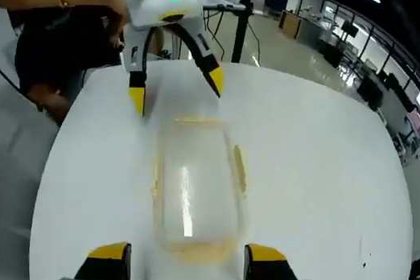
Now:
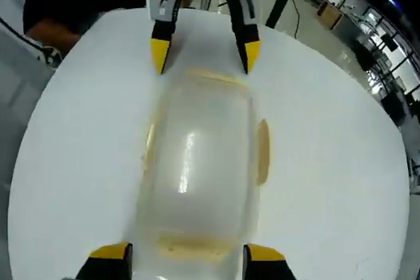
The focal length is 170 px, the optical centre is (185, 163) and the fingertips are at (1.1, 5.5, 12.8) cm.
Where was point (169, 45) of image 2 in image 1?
[144, 91]
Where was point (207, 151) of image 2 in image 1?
[199, 178]
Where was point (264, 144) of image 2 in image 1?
[241, 164]
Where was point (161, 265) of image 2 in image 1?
[177, 265]
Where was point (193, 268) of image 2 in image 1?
[204, 263]
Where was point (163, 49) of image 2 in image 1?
[140, 95]
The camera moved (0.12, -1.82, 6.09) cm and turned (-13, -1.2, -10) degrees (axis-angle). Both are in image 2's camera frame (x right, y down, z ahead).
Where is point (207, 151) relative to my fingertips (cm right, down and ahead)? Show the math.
Match in image 1: (199, 178)
Lens distortion: small
Without the rotation = (199, 178) rotated by (13, 1.2, 10) degrees = (203, 142)
Shift in y = 142 - 151 = -9 px, too small to triangulate
Estimated depth ≈ 16.5 cm
Right of the camera = (x - centre x) × depth / focal length = (207 - 185) × 16.5 / 170 = 2.1 cm
Down from the camera = (y - centre y) × depth / focal length = (151 - 163) × 16.5 / 170 = -1.2 cm
Offset = (right, down, depth) - fingertips = (2.1, -1.2, 16.5) - (1.1, 5.5, 12.8) = (1.0, -6.7, 3.7) cm
Between the fingers? no
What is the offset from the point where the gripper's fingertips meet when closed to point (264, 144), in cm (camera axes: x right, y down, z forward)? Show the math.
Match in image 1: (241, 164)
Lens distortion: too large to triangulate
Estimated depth ≈ 17.1 cm
Right of the camera ≈ 8.6 cm
Down from the camera ≈ -2.1 cm
Offset = (right, down, depth) - fingertips = (8.6, -2.1, 17.1) - (1.1, 5.5, 12.8) = (7.5, -7.6, 4.3) cm
Between the fingers? no
